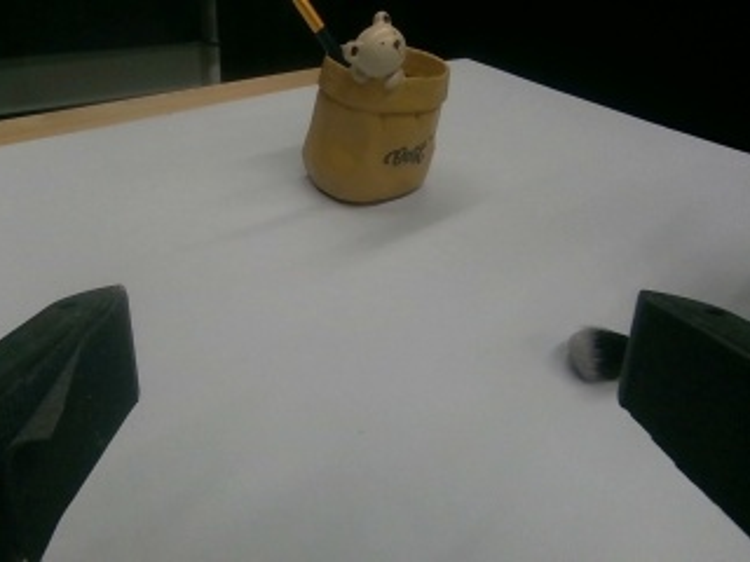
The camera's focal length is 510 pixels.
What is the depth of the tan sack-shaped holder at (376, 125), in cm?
30.7
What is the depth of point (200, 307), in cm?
23.4
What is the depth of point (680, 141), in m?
0.457
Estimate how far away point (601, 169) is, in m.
0.395
